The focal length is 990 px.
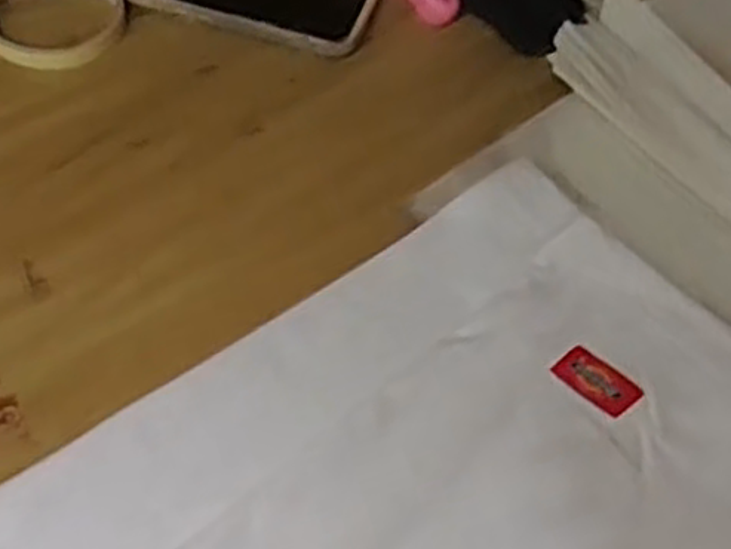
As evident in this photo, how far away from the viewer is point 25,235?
0.521 metres

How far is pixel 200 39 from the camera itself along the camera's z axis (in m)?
0.612

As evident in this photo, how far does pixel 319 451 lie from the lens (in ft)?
1.485

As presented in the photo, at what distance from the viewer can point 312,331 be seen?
1.622 feet

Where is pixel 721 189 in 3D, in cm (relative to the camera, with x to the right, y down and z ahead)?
(18.5, -4.4, 53.7)

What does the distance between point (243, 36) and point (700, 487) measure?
0.369 meters

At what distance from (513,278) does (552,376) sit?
5.7 centimetres

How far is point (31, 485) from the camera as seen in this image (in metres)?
0.435

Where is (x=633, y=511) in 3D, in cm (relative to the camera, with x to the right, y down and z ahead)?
(11.7, 10.4, 44.4)

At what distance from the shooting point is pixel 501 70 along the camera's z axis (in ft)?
1.998

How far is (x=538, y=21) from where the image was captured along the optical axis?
639mm

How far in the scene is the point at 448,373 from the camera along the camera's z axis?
1.590 feet

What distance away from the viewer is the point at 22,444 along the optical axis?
18.01 inches

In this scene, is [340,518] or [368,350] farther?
[368,350]

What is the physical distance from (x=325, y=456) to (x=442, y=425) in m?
0.057

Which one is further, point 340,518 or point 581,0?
point 581,0

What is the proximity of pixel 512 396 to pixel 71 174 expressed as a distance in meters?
0.270

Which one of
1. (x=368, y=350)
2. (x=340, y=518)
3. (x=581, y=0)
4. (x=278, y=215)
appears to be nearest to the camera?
(x=340, y=518)

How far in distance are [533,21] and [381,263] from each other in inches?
8.37

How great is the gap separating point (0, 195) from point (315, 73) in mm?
200

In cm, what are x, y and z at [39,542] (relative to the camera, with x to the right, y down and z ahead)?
(-14.2, 11.6, 41.9)

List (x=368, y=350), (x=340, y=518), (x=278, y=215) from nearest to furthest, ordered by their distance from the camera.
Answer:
(x=340, y=518)
(x=368, y=350)
(x=278, y=215)

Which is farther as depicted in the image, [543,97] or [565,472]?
[543,97]
